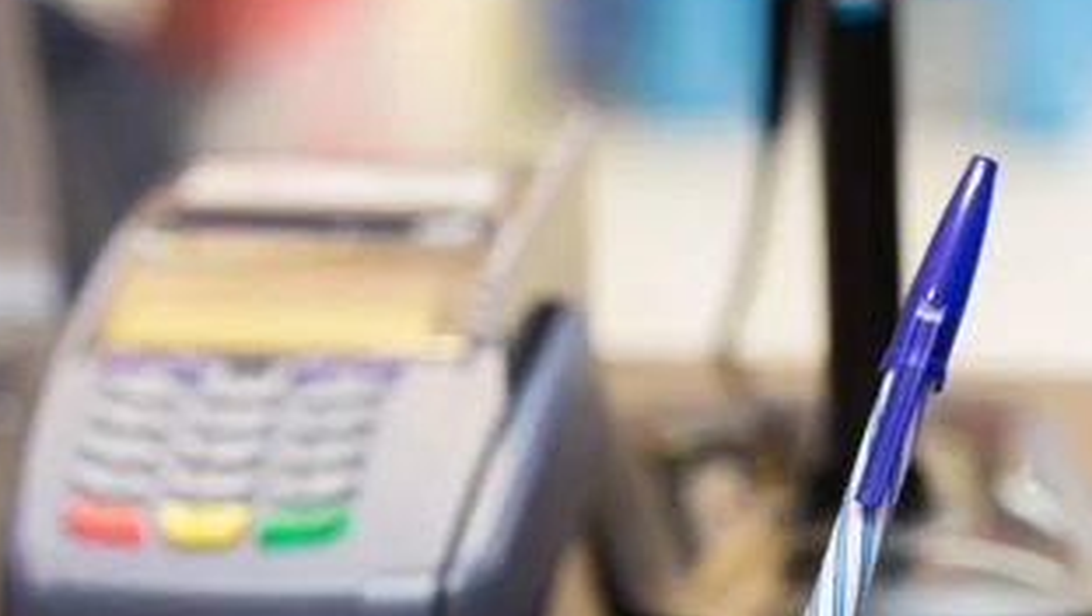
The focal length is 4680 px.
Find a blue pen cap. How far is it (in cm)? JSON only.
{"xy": [929, 323], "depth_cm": 68.1}
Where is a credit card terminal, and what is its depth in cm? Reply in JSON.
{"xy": [302, 463], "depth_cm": 85.7}
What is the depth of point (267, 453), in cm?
86.2
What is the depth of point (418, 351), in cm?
88.3
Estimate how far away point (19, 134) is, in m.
1.15
